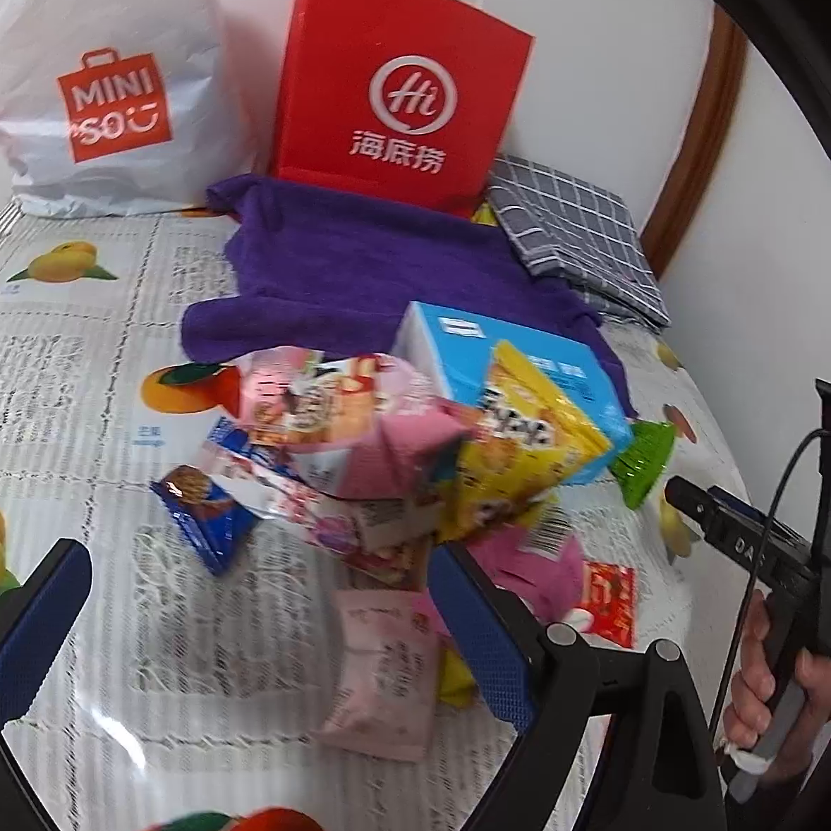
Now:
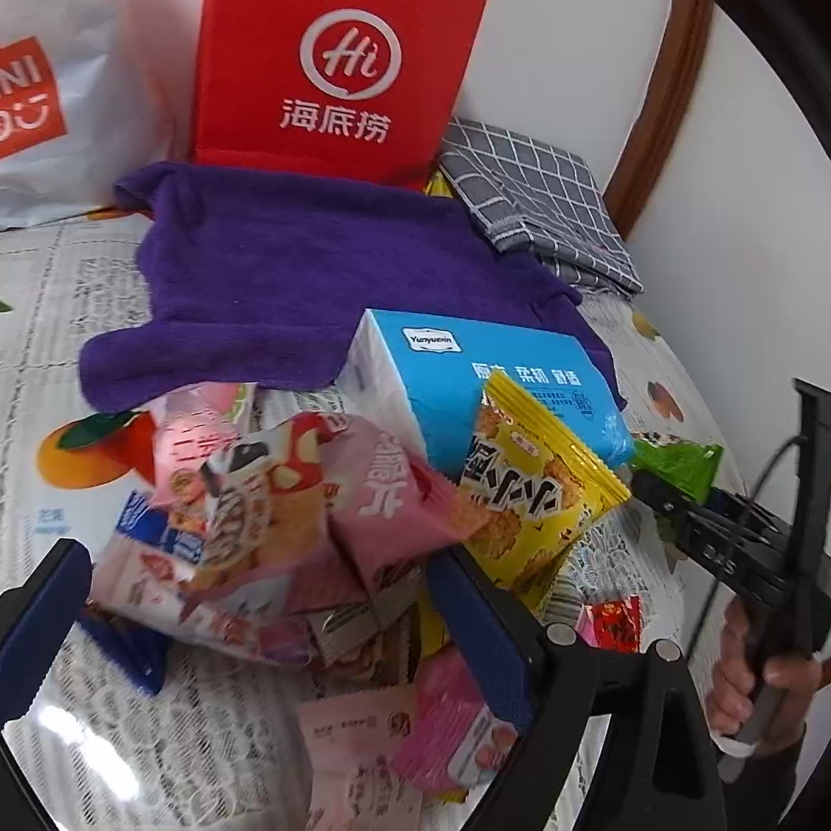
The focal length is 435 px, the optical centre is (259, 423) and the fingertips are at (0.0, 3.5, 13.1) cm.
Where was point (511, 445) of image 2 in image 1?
[513, 393]
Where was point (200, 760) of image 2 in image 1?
[251, 634]
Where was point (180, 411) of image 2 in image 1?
[264, 361]
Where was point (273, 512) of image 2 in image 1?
[339, 406]
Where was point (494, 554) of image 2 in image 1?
[496, 469]
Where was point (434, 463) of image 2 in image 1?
[455, 401]
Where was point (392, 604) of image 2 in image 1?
[419, 522]
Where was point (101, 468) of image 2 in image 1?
[194, 401]
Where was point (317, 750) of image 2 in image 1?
[351, 628]
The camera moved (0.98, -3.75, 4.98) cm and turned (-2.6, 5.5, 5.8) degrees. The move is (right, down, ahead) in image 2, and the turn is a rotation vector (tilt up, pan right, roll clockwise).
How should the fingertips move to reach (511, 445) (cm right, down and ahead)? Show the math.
Same point in image 1: (513, 393)
Lens distortion: too large to triangulate
Estimated depth ≈ 12.1 cm
Right of the camera ≈ 8.0 cm
Down from the camera ≈ 0.7 cm
Offset = (right, down, depth) - fingertips = (8.0, 0.7, 12.1) - (0.0, 3.5, 13.1) = (8.0, -2.8, -1.0) cm
Would the fingertips close on that exact spot? no
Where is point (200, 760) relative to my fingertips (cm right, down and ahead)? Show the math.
Same point in image 1: (251, 634)
Lens distortion: too large to triangulate
Estimated depth ≈ 11.8 cm
Right of the camera ≈ -2.1 cm
Down from the camera ≈ 11.9 cm
Offset = (right, down, depth) - fingertips = (-2.1, 11.9, 11.8) - (0.0, 3.5, 13.1) = (-2.1, 8.4, -1.3) cm
Would the fingertips close on that exact spot? no
